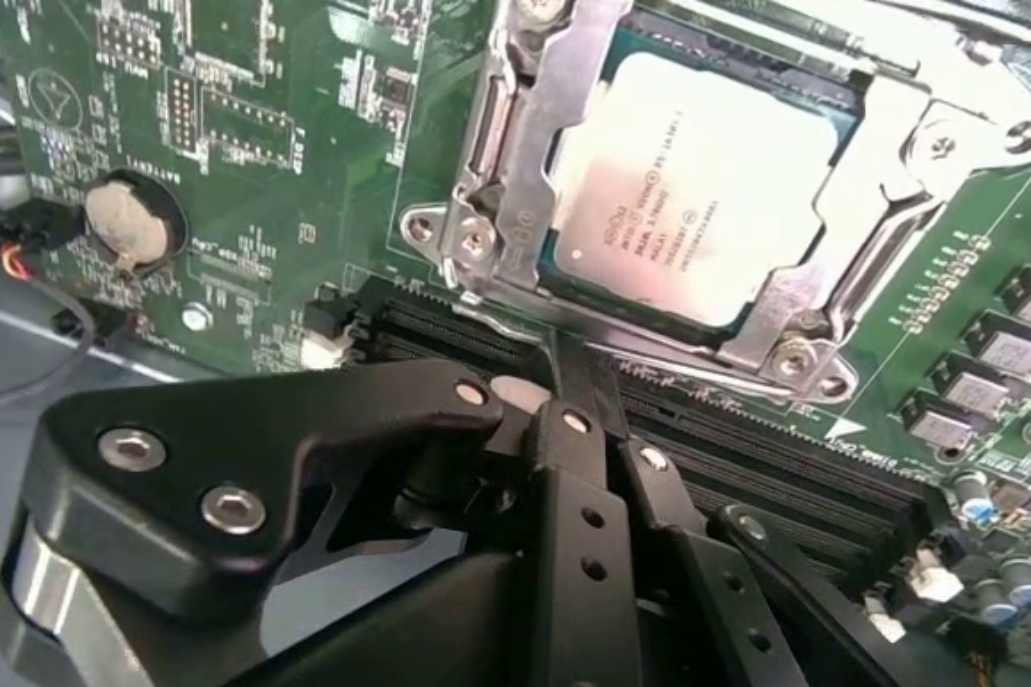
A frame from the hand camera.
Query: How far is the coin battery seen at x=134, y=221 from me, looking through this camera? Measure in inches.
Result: About 6.3 in from the camera.
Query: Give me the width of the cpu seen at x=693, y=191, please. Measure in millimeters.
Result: About 47 mm.
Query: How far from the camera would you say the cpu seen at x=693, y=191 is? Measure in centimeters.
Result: The depth is 12.7 cm.
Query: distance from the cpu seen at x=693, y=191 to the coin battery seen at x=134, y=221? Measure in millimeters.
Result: About 125 mm, straight-line.
